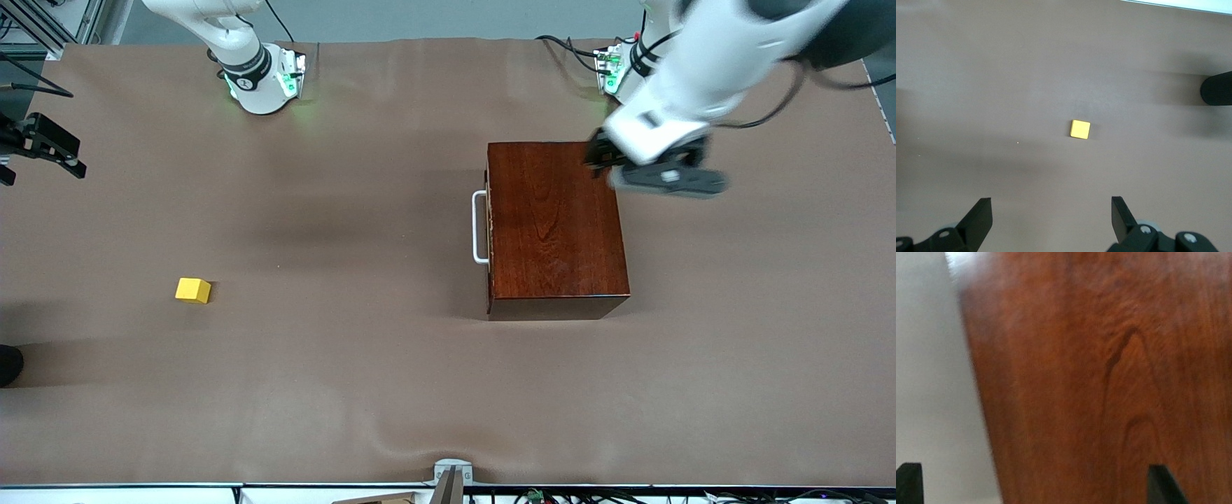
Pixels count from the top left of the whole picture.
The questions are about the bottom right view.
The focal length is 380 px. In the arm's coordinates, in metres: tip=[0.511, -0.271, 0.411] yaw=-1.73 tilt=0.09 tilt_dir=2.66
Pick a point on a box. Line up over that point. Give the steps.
Box: at (1105, 365)
Going straight down, the gripper lands at: (1053, 367)
Offset right in the picture ≈ 0.048 m
Offset up in the picture ≈ 0.002 m
Picture right, in the arm's axes = (cos(yaw), sin(yaw)) = (cos(-1.73), sin(-1.73)) = (-0.159, -0.987)
Picture up, in the arm's axes = (-sin(yaw), cos(yaw)) = (0.987, -0.159)
Move = offset right × picture right + offset up × picture up = 0.048 × (-0.159, -0.987) + 0.002 × (0.987, -0.159) = (-0.006, -0.048) m
Target = tip + move = (0.511, -0.271) + (-0.006, -0.048) = (0.505, -0.319) m
Distance to move = √((-0.006)² + (-0.048)²) = 0.048 m
Lined up to begin with (within 0.02 m)? 0.048 ≥ 0.02, so no
